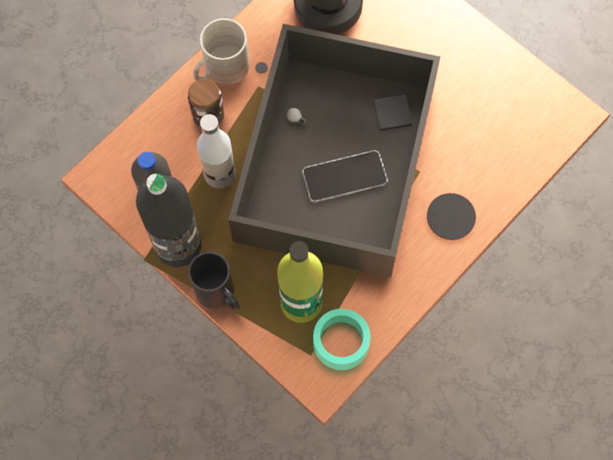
Q: What is the distance between the camera and the bottle at (215, 154) in m?
A: Estimated at 2.06 m.
Q: I want to know how far the mug at (212, 277) is from the camera. Give it in m.
A: The depth is 2.14 m.
Q: Has the surface at (234, 56) got more than 1 m of space between it and the camera? Return a boolean.
A: true
Q: Which is farther away in this picture, the surface at (544, 299) or the surface at (349, 145)?
A: The surface at (544, 299).
Q: Depth to the bulb at (295, 116), please. Give it in m.
A: I'd estimate 2.22 m.
Q: the depth at the tile at (392, 112) in m?
A: Approximately 2.23 m.
Q: Find which of the surface at (445, 256) and the surface at (261, 417) lies farther from the camera.
A: The surface at (261, 417) is further.
Q: What distance is the surface at (356, 121) from the camera at in m?
A: 2.24 m or so.
